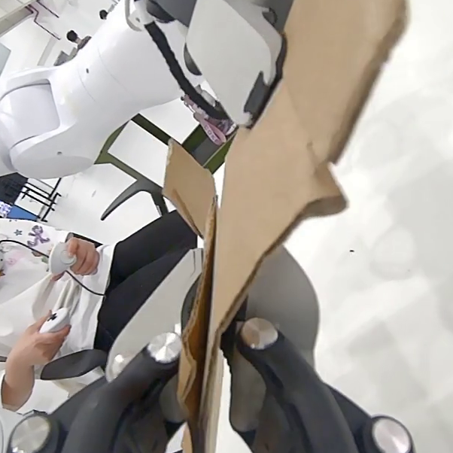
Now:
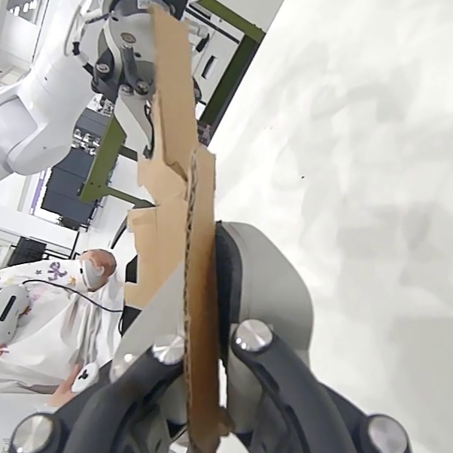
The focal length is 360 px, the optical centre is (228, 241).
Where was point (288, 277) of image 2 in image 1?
moved
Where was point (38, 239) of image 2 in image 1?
[20, 171]
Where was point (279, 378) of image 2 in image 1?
on the gripper
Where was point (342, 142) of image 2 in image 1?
[410, 236]
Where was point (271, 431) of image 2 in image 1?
on the gripper
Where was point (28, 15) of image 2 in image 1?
out of view
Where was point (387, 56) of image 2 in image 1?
out of view
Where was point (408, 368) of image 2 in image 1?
out of view
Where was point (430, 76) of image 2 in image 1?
out of view
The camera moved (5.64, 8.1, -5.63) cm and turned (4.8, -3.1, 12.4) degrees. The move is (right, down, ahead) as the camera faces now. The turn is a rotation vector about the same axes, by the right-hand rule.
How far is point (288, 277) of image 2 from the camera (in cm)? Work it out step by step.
Match in image 1: it moved, so can't triangulate
Depth ≈ 9.7 cm
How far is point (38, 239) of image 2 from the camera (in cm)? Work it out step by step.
Match in image 1: (20, 171)
Lens distortion: small
With the camera's turn undone = (20, 171) rotated by (-4.8, 3.1, -12.4) degrees = (40, 246)
Parallax in y = 246 − 239 = 7 px, too small to triangulate
Depth ≈ 495.4 cm
